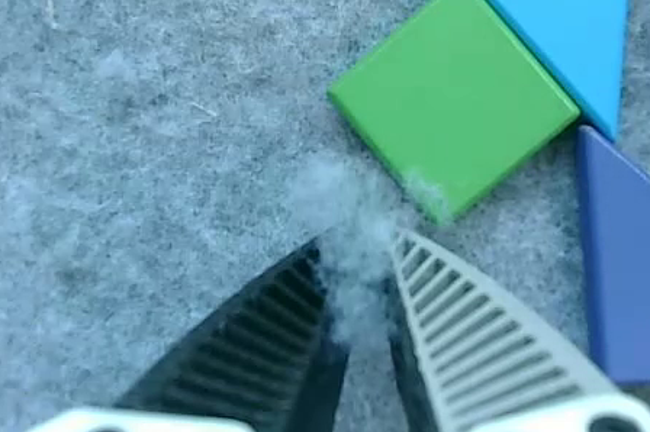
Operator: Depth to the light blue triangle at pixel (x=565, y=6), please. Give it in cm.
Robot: 12.1 cm.
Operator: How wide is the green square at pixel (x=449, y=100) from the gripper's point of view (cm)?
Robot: 3.4 cm.
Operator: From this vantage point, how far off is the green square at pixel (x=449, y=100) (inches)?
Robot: 4.8 in.
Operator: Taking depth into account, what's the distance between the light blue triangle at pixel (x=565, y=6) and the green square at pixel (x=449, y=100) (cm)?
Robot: 2.8 cm.
